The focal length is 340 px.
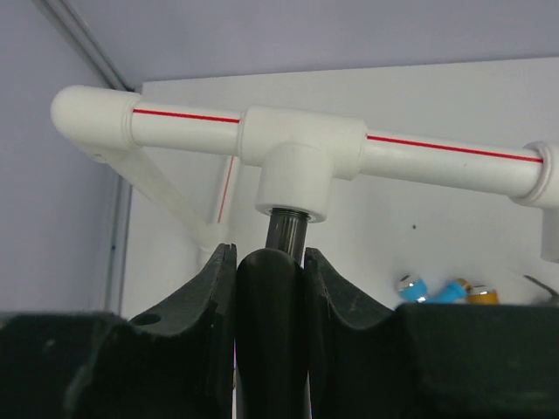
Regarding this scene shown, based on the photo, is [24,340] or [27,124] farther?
[27,124]

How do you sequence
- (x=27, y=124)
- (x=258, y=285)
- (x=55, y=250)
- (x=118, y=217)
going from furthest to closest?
(x=118, y=217), (x=55, y=250), (x=27, y=124), (x=258, y=285)

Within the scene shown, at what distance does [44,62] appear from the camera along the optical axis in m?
0.47

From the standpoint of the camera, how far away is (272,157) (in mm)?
177

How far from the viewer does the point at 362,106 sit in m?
0.63

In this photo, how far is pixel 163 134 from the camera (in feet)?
0.60

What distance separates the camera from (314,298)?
3.49 inches

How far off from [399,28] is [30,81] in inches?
22.06

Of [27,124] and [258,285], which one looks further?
[27,124]

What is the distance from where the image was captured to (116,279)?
1.902 ft

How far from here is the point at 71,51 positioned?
1.721 ft

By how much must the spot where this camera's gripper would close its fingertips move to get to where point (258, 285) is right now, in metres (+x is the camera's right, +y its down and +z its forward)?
(-0.003, 0.003, -0.050)

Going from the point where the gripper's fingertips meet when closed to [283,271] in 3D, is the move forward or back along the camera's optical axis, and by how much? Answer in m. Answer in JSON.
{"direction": "back", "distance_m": 0.038}

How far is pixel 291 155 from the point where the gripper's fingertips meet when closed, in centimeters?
5.2

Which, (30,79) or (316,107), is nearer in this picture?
(30,79)

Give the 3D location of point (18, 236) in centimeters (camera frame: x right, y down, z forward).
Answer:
(-32.6, 3.2, 42.2)

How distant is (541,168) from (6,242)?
20.30 inches

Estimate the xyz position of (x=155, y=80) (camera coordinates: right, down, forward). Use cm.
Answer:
(-24.7, -26.0, 67.7)

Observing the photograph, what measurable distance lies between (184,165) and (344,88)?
13.01 inches

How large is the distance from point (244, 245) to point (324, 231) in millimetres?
132

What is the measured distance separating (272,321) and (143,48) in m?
0.63

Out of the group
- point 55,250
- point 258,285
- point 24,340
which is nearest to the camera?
point 24,340

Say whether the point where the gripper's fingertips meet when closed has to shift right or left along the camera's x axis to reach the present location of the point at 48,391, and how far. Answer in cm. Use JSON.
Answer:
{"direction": "left", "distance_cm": 1.7}

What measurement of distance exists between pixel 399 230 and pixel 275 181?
1.430 feet

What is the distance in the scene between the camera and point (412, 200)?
0.57 meters

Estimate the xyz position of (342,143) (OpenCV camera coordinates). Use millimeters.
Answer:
(31, -34, 170)

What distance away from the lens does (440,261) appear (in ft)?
1.77
